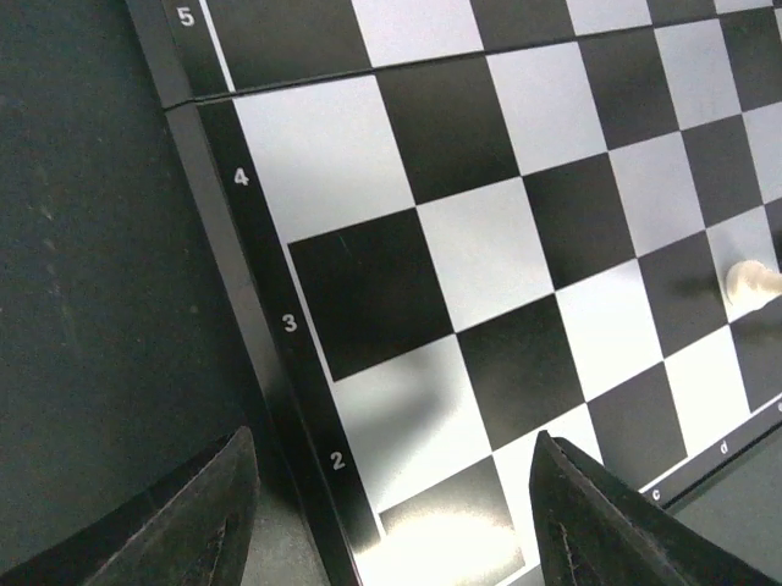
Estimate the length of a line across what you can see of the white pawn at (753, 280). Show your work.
True span ≈ 1.5 cm
Edge pixels: (753, 260), (753, 309)
Span in the image = 309 − 260 = 49 px
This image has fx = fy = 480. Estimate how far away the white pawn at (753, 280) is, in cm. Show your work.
Depth = focal length × true span ÷ span in the image = 480 × 1.5 ÷ 49 = 14.7 cm
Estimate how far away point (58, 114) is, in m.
0.10
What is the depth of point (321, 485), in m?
0.10
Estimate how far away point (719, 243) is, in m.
0.15
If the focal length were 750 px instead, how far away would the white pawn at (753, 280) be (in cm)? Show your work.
Depth = focal length × true span ÷ span in the image = 750 × 1.5 ÷ 49 = 23.0 cm
